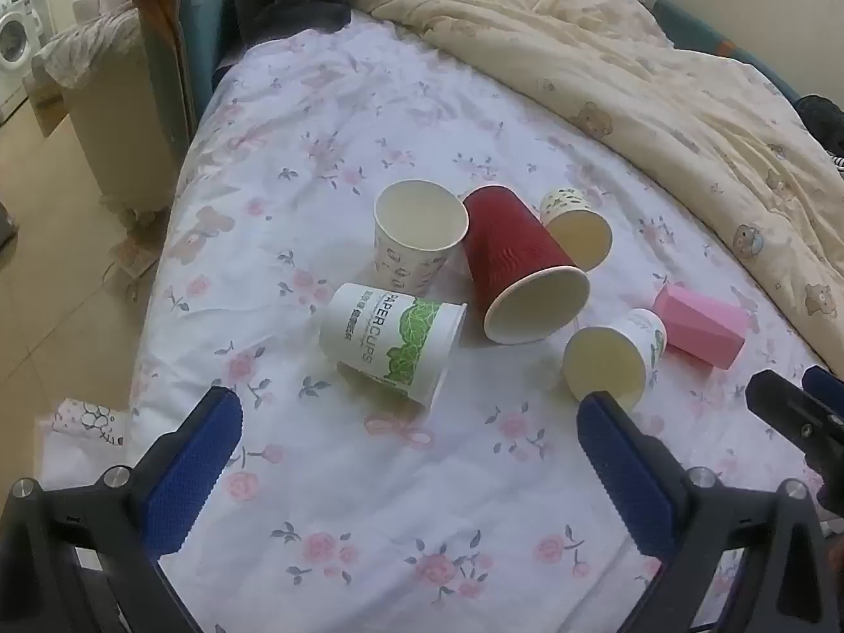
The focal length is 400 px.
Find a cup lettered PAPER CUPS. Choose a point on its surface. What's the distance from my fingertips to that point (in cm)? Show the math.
Where the fingertips would meet: at (407, 382), depth ≈ 13.1 cm
Cup lettered PAPER CUPS: at (397, 337), depth ≈ 23.2 cm
Forward = object depth - fingertip depth = 23.2 - 13.1 = 10.1 cm
Right of the fingertips ≈ -0.7 cm
Down from the fingertips ≈ 0.0 cm
Total distance = sqrt(forward^2 + right^2 + down^2) = sqrt(10.1^2 + (-0.7)^2 + 0.0^2) = 10.1 cm
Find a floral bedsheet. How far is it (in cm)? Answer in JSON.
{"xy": [461, 537], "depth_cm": 20.9}
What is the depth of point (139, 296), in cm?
79.5
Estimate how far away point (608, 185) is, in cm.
46.0
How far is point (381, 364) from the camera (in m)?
0.235
